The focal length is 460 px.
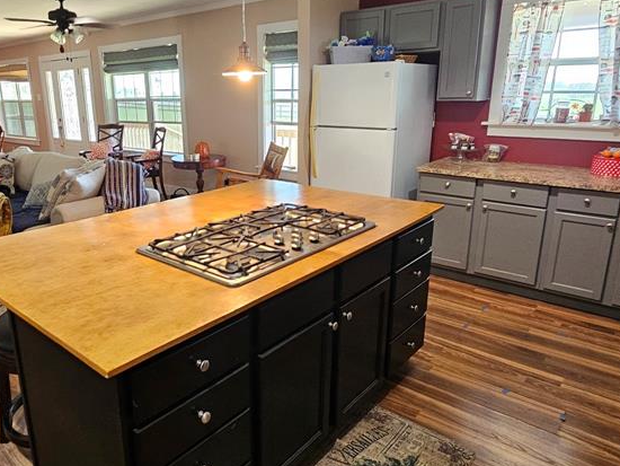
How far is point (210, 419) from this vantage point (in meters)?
1.31

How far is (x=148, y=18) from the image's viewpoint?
597cm

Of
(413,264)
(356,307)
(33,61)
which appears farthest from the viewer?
(33,61)

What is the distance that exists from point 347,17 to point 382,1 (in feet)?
1.39

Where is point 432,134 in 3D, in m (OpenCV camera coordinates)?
(1.04, -0.88, 4.23)

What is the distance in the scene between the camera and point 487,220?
3563 millimetres

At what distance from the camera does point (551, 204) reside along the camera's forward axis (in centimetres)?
331

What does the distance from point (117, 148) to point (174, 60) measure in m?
1.44

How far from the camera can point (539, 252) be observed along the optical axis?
3436mm

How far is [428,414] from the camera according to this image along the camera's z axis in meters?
2.29

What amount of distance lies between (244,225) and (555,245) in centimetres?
238

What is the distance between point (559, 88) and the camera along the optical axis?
366 cm

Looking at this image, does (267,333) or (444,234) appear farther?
(444,234)

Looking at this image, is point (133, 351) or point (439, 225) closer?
point (133, 351)

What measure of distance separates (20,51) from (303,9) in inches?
274

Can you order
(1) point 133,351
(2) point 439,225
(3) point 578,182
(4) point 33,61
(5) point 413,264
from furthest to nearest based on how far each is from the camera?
(4) point 33,61 > (2) point 439,225 > (3) point 578,182 > (5) point 413,264 > (1) point 133,351

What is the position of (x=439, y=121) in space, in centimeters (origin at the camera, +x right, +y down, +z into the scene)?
(109, -99, 419)

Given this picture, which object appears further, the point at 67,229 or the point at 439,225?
the point at 439,225

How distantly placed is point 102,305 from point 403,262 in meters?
1.41

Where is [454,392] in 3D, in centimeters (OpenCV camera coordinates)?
(72, 81, 248)

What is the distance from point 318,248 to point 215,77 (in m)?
4.46

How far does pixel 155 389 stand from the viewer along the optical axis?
1.12m

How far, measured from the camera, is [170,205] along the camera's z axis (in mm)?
2406
